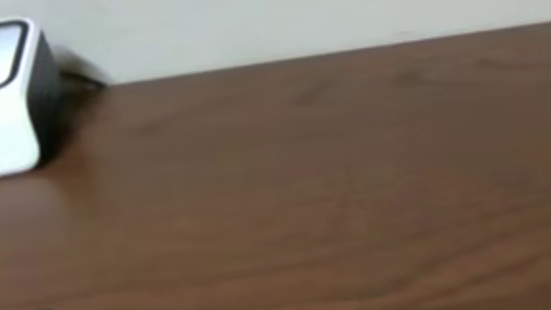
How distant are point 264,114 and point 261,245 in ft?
0.552

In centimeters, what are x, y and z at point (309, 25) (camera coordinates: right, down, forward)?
(3.3, -12.3, 59.5)

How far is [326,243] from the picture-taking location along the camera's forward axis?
37.1 centimetres

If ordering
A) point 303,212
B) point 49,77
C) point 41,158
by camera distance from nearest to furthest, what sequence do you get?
point 303,212, point 41,158, point 49,77

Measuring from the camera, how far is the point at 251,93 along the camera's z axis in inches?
22.13

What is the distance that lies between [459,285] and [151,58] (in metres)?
0.400

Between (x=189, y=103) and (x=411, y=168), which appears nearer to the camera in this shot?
(x=411, y=168)

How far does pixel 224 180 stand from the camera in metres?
0.451

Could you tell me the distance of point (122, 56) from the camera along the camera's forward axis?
0.618 metres

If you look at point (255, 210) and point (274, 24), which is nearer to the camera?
point (255, 210)

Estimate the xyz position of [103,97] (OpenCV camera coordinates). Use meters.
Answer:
(-0.157, -0.054, 0.615)

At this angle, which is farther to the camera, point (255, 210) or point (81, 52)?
point (81, 52)

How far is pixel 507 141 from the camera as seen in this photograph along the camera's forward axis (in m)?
0.423

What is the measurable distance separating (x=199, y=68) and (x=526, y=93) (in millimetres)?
311

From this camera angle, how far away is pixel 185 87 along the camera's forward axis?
1.964 feet

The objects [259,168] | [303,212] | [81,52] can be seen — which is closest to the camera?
[303,212]

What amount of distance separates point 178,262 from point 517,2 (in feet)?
1.323

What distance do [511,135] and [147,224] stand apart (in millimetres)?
256

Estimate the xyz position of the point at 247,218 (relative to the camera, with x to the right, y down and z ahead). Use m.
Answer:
(-0.016, 0.040, 0.408)

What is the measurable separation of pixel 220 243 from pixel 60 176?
17.1 centimetres

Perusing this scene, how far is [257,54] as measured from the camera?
612 mm

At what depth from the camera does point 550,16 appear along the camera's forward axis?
1.895 ft

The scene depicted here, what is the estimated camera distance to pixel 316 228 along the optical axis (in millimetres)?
385
